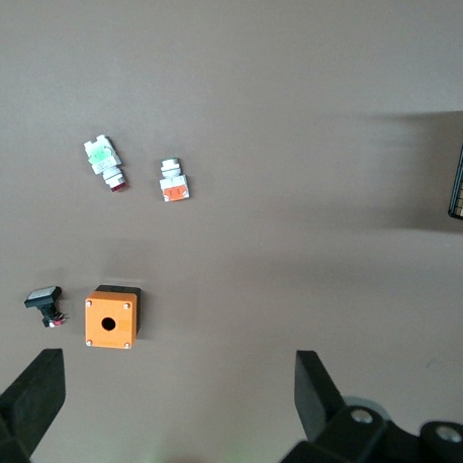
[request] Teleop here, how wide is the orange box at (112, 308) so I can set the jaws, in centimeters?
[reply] approx. 8.0 cm
